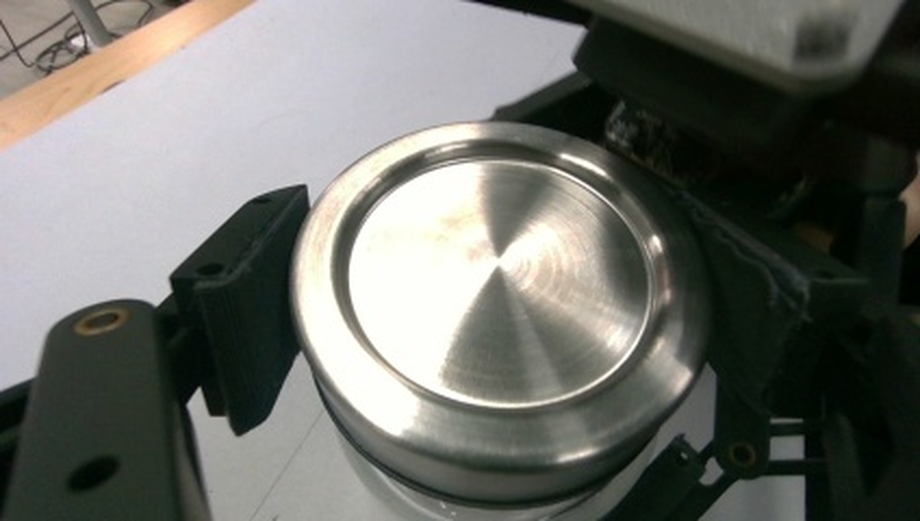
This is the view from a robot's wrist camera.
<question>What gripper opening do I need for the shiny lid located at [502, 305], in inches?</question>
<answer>2.8 in.</answer>
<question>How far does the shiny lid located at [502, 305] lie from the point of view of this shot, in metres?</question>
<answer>0.081 m.</answer>
